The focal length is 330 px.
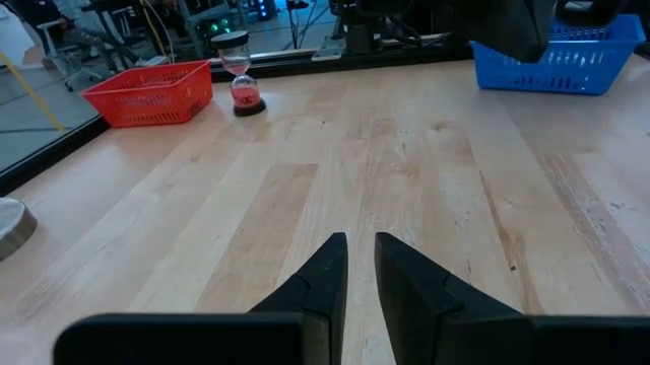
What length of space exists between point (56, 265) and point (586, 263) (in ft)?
1.197

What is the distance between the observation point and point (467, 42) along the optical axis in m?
0.492

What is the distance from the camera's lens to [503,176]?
258mm

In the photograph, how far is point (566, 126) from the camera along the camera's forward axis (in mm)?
305

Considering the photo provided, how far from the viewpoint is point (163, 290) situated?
21.6cm

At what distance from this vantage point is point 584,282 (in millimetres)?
176

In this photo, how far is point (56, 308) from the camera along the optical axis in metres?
0.216

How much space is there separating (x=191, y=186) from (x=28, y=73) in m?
4.933

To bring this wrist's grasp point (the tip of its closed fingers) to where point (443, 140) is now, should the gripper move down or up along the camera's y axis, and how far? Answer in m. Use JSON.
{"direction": "up", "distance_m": 0.063}

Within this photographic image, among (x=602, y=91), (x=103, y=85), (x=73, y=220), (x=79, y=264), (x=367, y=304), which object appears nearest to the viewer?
(x=367, y=304)

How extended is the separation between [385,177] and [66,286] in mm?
253

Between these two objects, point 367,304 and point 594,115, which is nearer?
point 367,304

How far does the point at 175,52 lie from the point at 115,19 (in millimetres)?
643

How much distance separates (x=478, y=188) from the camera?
25.3cm

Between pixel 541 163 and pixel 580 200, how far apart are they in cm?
4.9

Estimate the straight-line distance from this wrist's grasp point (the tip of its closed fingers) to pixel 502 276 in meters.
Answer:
0.123

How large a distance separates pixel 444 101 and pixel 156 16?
4190 mm

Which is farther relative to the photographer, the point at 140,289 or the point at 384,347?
the point at 140,289

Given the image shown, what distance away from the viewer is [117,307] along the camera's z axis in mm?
209

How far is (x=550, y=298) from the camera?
17.1cm

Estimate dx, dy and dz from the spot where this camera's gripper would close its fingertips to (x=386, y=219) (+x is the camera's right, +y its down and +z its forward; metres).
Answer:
(0.033, 0.005, 0.130)

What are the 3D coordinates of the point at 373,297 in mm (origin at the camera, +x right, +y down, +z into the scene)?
(26, 64, 189)

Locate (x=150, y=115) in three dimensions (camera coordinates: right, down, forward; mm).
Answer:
(-245, -99, 453)

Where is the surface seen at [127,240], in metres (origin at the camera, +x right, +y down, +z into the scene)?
(-0.162, 0.044, 0.264)

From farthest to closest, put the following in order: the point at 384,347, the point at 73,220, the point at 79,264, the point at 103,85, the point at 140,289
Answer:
the point at 103,85 → the point at 73,220 → the point at 79,264 → the point at 140,289 → the point at 384,347

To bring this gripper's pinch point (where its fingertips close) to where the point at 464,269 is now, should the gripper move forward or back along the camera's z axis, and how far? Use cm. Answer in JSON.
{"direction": "forward", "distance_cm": 8.5}

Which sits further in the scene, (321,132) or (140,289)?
(321,132)
